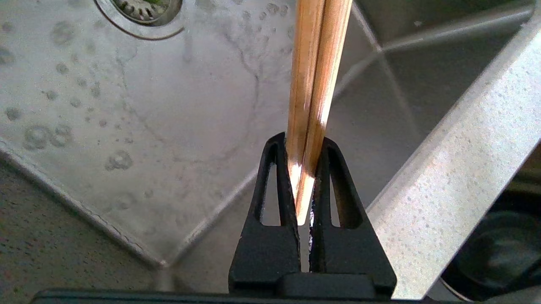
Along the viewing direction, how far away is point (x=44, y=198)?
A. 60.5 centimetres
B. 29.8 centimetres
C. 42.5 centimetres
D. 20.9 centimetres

B. 29.8 centimetres

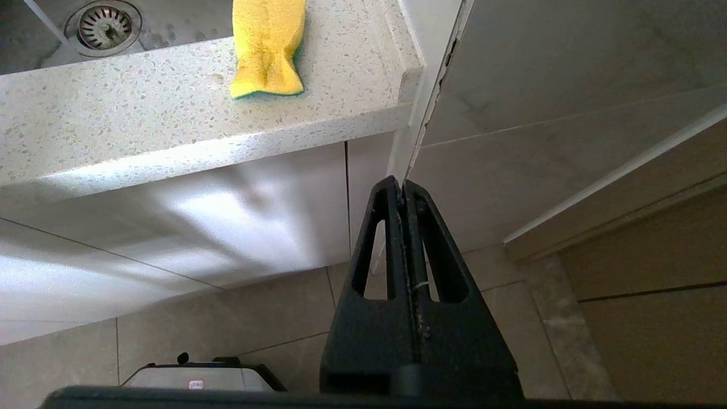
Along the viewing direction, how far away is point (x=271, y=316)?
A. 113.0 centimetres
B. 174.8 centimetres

A. 113.0 centimetres

